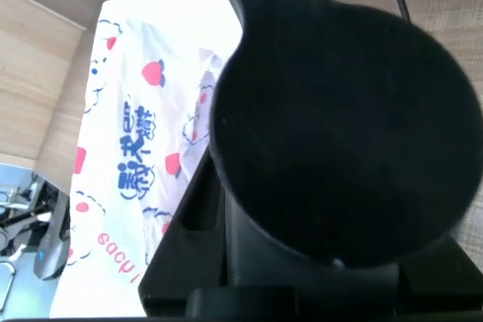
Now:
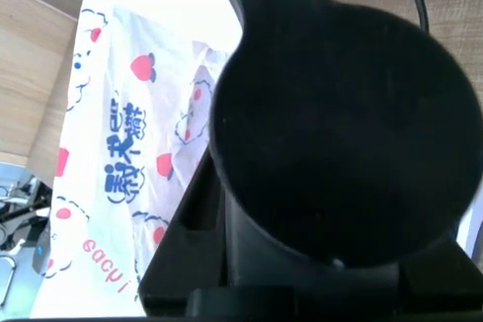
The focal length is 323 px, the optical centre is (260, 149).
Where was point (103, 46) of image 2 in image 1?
[117, 54]
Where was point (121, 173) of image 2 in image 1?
[134, 171]
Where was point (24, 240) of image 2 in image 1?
[24, 245]
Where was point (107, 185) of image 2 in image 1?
[120, 182]
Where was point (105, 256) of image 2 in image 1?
[118, 248]
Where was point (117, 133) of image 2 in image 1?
[129, 134]
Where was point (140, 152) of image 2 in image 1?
[150, 152]
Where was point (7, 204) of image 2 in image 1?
[7, 210]
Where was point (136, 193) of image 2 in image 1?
[147, 190]
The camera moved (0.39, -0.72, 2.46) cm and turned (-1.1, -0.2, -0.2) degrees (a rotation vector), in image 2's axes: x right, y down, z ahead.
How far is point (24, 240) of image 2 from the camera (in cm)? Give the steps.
In image 1: (24, 245)
Lens distortion: small
Without the rotation = (24, 245) rotated by (1.1, 0.2, 0.2) degrees = (27, 237)
Parallax in x = 27 - 24 = 3 px, too small to triangulate
Depth ≈ 180.9 cm
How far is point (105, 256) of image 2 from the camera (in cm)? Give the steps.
In image 1: (118, 248)
Lens distortion: small
Without the rotation = (118, 248) rotated by (1.1, 0.2, 0.2) degrees = (120, 241)
Parallax in x = 120 - 105 = 15 px
Pixels from centre = 120 - 260 = -140 px
Depth = (focal length × move right - pixels from centre × move ahead) / parallax = (323 × 0.39 - (-140) × 2.46) / 15 = (125.97 - (-344.4)) / 15 = 470.37 / 15 = 31.4 cm
